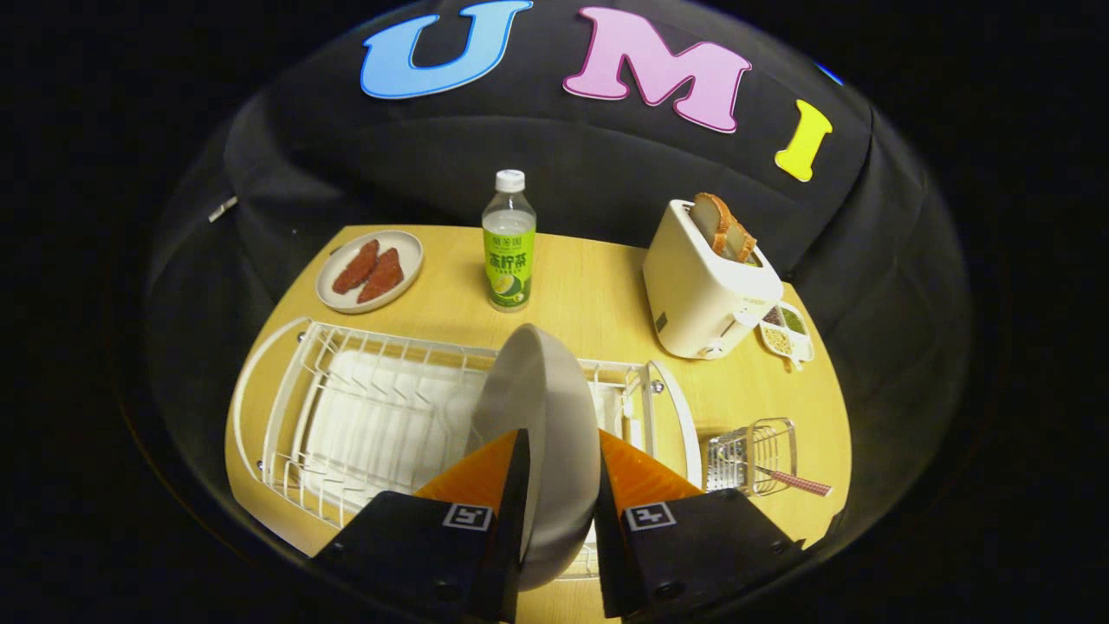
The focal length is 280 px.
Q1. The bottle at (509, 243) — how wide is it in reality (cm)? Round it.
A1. 6 centimeters.

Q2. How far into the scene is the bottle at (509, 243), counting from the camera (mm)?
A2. 289 millimeters.

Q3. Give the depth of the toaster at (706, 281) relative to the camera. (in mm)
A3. 279 millimeters.

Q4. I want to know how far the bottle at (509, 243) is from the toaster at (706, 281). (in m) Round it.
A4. 0.22 meters.

